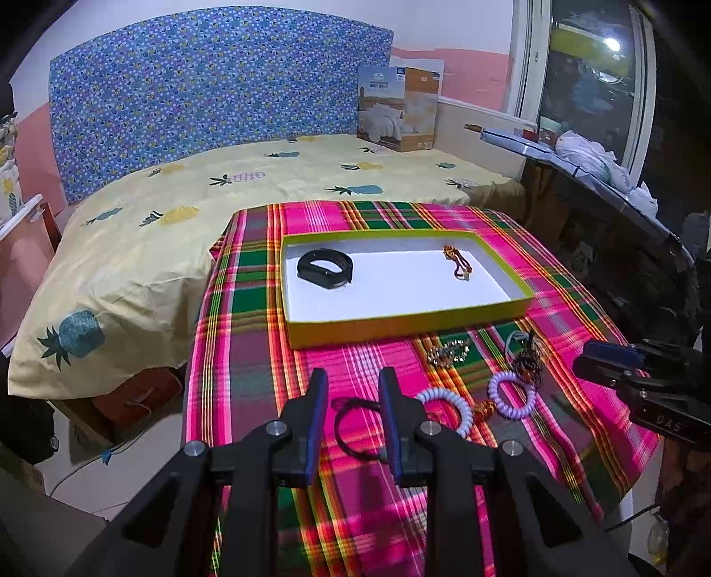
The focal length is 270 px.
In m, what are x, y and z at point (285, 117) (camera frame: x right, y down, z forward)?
(-0.359, -1.015, 1.198)

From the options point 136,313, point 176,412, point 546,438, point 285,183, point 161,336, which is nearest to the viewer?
point 546,438

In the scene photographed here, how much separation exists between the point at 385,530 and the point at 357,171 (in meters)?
1.02

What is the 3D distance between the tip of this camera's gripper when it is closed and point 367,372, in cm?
9.8

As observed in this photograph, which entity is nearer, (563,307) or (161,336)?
(563,307)

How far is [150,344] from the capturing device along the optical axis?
0.42 m

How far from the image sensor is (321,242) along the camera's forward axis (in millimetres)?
336

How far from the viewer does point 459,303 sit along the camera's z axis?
29.8 centimetres

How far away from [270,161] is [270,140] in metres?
0.40

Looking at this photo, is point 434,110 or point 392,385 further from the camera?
point 434,110

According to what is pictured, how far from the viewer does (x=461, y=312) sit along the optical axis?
0.25m

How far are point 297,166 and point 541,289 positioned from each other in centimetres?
92.8

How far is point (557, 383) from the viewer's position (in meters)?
0.22

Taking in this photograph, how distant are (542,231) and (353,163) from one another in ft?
3.06

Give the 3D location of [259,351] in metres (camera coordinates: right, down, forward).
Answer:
(-0.081, 0.041, 0.228)

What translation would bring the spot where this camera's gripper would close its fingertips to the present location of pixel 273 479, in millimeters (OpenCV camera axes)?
(-21, 12, -70)

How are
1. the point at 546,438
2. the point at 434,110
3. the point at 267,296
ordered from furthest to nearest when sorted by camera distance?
the point at 434,110 > the point at 267,296 > the point at 546,438

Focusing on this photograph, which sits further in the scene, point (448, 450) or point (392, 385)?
point (392, 385)

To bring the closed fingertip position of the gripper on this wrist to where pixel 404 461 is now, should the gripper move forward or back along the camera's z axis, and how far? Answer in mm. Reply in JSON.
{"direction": "back", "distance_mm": 64}

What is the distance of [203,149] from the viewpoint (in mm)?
1048

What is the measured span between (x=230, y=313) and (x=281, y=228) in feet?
0.61

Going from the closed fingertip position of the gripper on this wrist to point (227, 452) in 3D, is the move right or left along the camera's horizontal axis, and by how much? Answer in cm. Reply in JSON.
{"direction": "left", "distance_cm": 3.7}

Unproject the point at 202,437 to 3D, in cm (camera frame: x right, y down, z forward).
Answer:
(-11.0, 9.8, 16.2)

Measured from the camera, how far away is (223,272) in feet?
1.00

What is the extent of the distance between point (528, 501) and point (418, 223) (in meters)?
0.46

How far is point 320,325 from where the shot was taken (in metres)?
0.22

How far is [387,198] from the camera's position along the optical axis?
2.360ft
